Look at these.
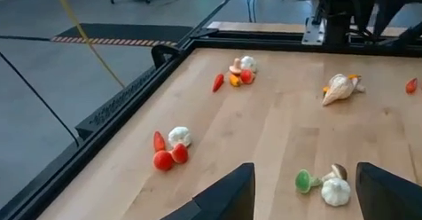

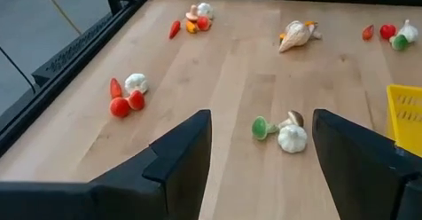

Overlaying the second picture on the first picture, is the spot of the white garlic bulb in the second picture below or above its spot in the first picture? above
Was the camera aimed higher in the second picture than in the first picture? no
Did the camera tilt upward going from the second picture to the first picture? yes
